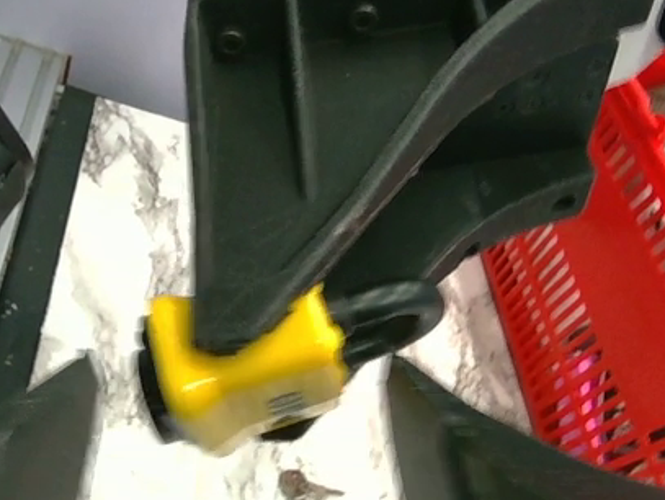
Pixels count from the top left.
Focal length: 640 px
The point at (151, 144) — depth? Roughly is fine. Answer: 24 inches.
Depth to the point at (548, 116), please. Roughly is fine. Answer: 7 inches.
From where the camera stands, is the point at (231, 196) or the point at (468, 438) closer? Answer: The point at (468, 438).
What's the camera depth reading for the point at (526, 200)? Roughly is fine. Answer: 8 inches.
